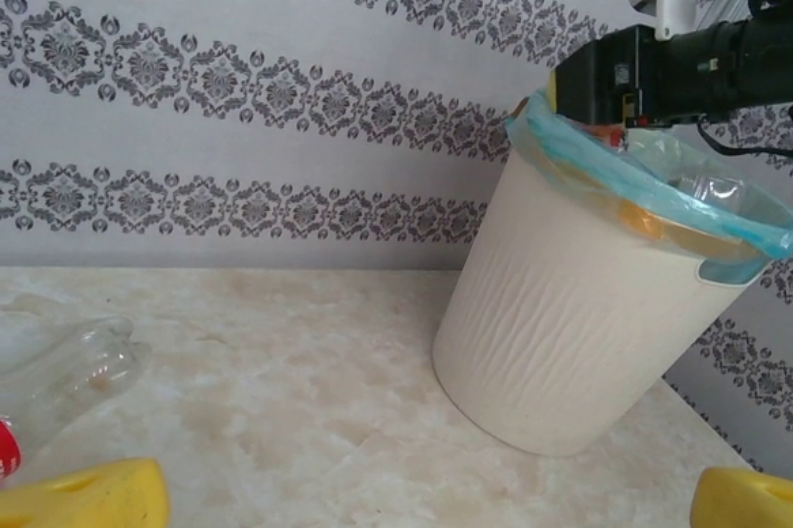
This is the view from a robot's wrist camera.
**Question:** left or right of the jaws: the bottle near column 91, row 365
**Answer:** Left.

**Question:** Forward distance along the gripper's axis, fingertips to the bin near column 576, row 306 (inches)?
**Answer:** 12.9 inches.

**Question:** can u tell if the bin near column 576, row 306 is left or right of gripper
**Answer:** Right.

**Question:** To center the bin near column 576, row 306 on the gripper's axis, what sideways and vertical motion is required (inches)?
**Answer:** 4.8 inches right, 5.2 inches down.

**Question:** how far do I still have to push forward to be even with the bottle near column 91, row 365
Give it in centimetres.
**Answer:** 29.3 centimetres.

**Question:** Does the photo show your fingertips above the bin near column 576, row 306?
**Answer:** No.

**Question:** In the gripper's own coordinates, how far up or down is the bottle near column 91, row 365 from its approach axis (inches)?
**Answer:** 6.7 inches down.

